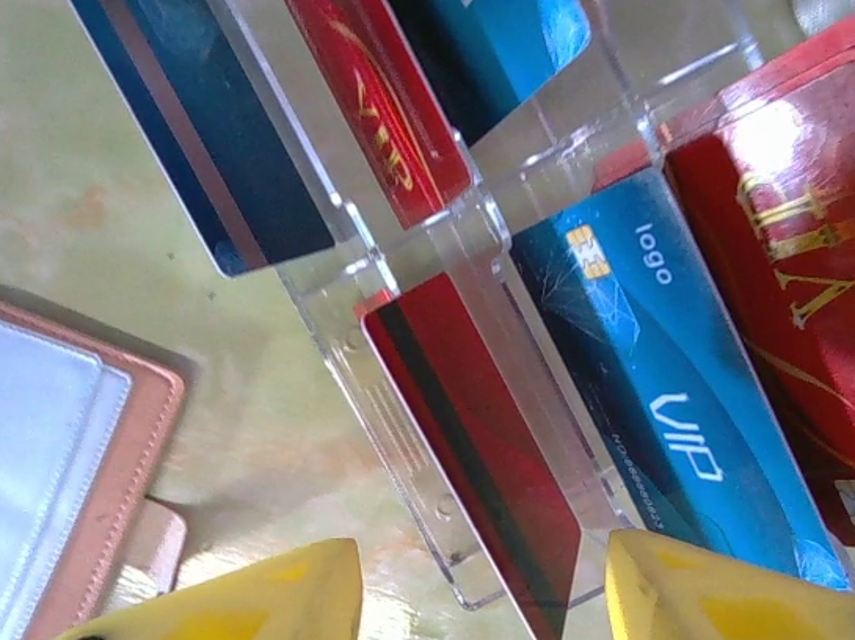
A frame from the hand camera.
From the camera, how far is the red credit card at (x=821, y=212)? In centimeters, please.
9.8 cm
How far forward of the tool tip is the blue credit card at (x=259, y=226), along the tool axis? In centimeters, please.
8.2 cm
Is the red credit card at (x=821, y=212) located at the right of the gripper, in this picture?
yes
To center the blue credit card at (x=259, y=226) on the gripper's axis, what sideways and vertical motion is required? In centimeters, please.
5.6 cm left, then 2.9 cm up
